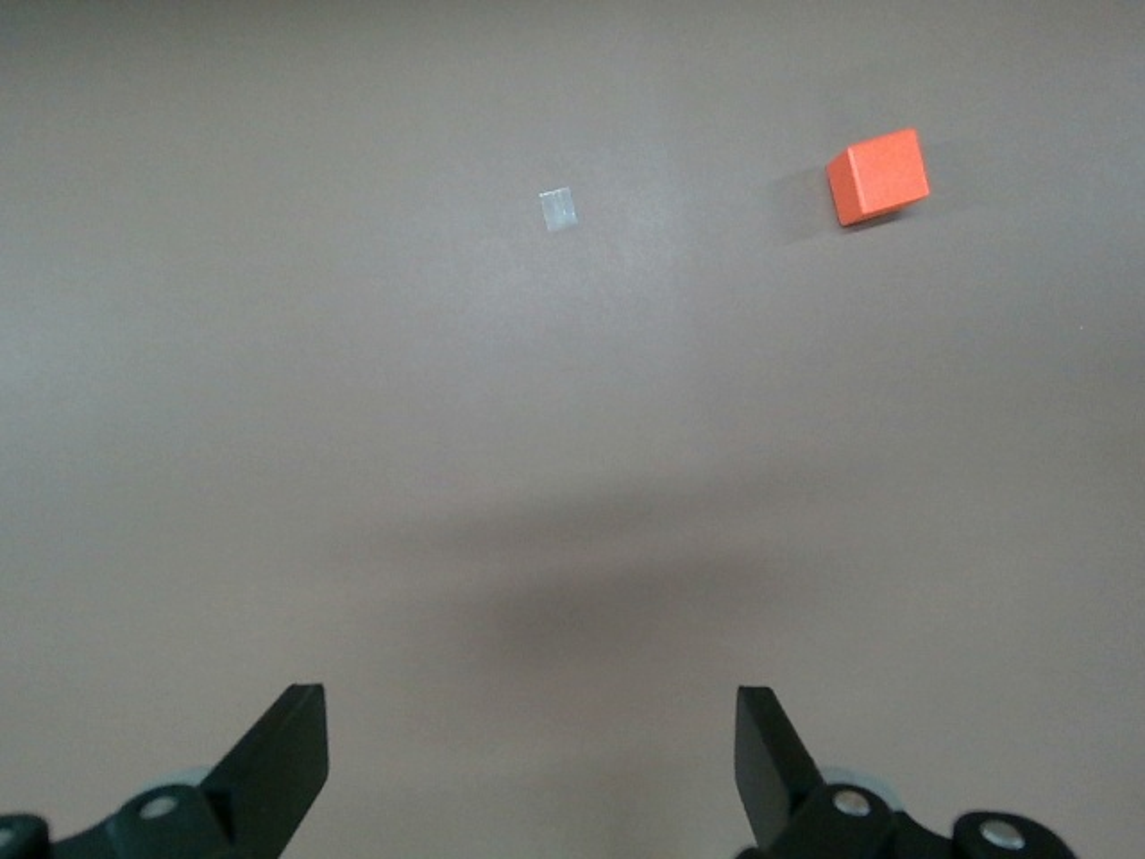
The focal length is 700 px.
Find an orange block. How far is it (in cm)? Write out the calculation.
Position in the image: (877, 174)
Opposite edges: (866, 140), (889, 212)
Size in the image = sqrt((889 - 866)**2 + (212 - 140)**2) = 76 px
Real size ~ 5.3 cm
Distance = focal length * real size / size in the image = 700 * 5.3 / 76 = 48.8 cm
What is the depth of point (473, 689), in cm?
59.3
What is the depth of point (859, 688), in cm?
58.3
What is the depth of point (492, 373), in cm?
55.9
